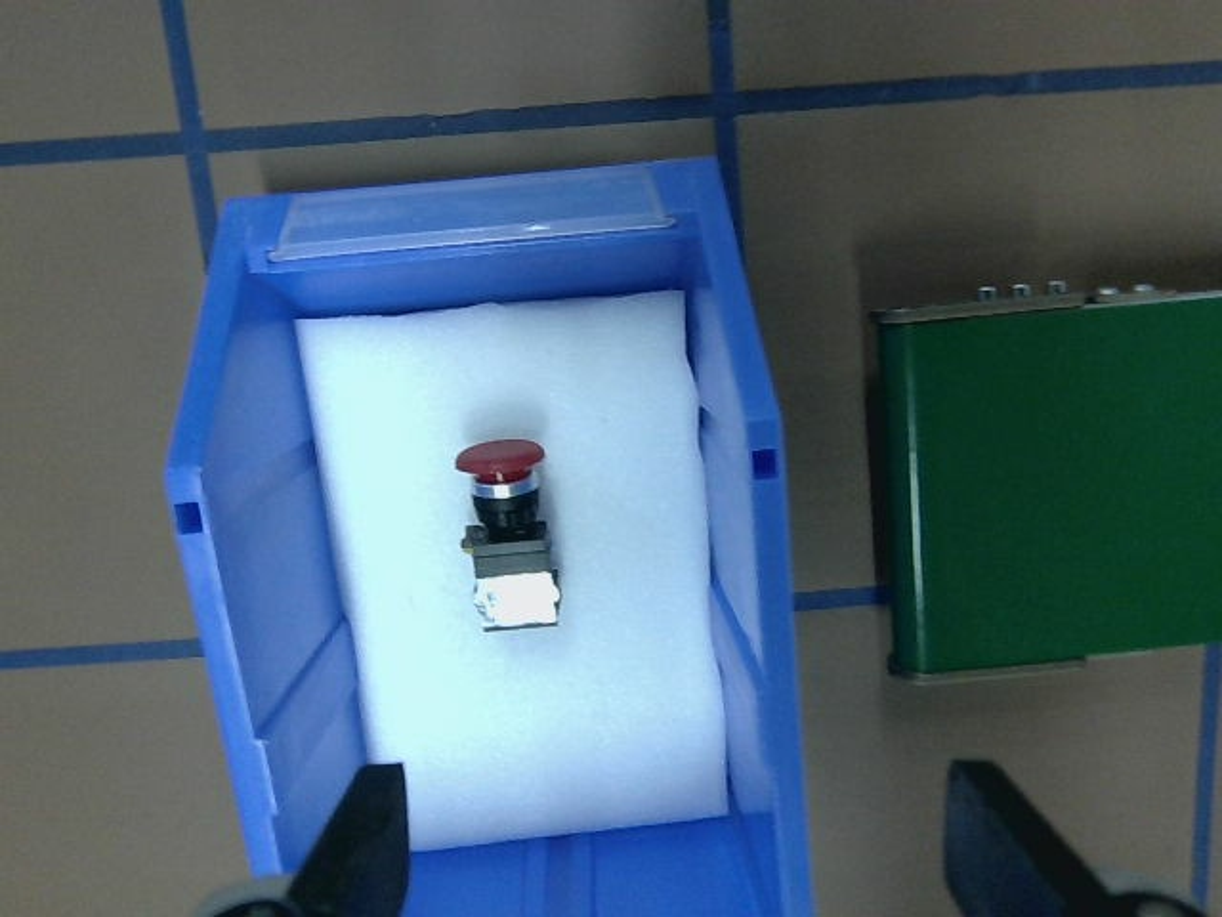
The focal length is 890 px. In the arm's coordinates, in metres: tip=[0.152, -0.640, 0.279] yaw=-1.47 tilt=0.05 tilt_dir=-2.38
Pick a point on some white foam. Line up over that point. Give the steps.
White foam: pixel (583, 725)
Spot straight below the gripper: (629, 504)
Gap right in the image: about -0.024 m
Gap up in the image: about -0.108 m
Image right, in the arm's axes = (cos(yaw), sin(yaw)) = (cos(-1.47), sin(-1.47)) = (0.101, -0.995)
Image up, in the arm's axes = (-sin(yaw), cos(yaw)) = (0.995, 0.101)
Move = gap right * image right + gap up * image up = -0.024 * (0.101, -0.995) + (-0.108) * (0.995, 0.101) = (-0.110, 0.013) m
Goal = tip + move = (0.152, -0.640) + (-0.110, 0.013) = (0.042, -0.627) m
Length of the move = sqrt((-0.110)^2 + 0.013^2) = 0.111 m
Lined up before moving (within 0.02 m)? 0.111 >= 0.02, so no
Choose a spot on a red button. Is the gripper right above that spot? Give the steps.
Red button: pixel (503, 459)
Spot straight below the gripper: (629, 504)
Gap right in the image: about -0.054 m
Gap up in the image: about 0.028 m
Image right, in the arm's axes = (cos(yaw), sin(yaw)) = (cos(-1.47), sin(-1.47)) = (0.101, -0.995)
Image up, in the arm's axes = (-sin(yaw), cos(yaw)) = (0.995, 0.101)
Move = gap right * image right + gap up * image up = -0.054 * (0.101, -0.995) + 0.028 * (0.995, 0.101) = (0.022, 0.057) m
Goal = tip + move = (0.152, -0.640) + (0.022, 0.057) = (0.174, -0.583) m
Length of the move = sqrt(0.022^2 + 0.057^2) = 0.061 m
Lined up (within 0.02 m)? 0.061 >= 0.02, so no
